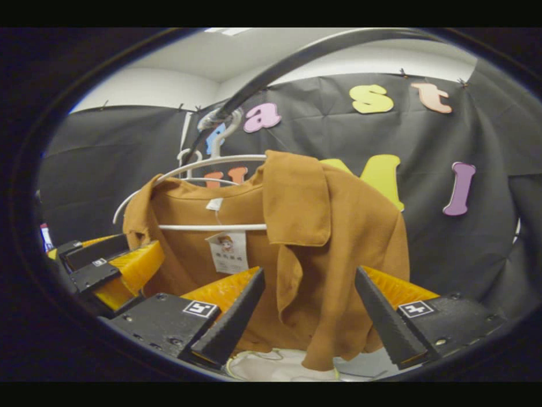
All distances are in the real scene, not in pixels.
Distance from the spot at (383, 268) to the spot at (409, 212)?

It's about 21 inches.

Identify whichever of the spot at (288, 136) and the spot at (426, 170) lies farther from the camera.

The spot at (288, 136).

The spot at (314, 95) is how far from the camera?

It's roughly 24 inches from the lens.

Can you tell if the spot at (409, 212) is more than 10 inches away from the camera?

Yes.

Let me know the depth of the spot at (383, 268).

The camera is 6 inches from the spot at (383, 268).

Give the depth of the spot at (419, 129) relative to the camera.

16 inches.

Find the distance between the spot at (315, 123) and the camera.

It's 25 inches away.

